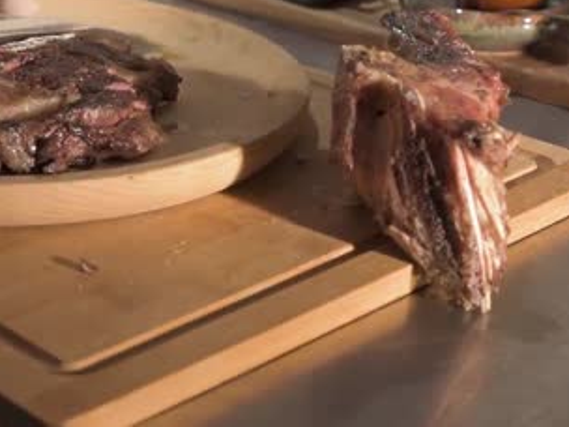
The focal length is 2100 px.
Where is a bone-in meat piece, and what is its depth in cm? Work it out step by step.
Position in the image: (429, 150)
Edges: (388, 15), (474, 308)
Size in the image = sqrt((474 - 388)^2 + (308 - 15)^2) = 305 px
Physical size: about 15.8 cm
Distance = focal length * physical size / size in the image = 2100 * 15.8 / 305 = 108.8 cm
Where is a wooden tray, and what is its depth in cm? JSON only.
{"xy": [68, 197], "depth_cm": 110.6}
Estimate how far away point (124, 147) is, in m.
1.154
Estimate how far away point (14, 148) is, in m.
1.134
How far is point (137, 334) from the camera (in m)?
1.015
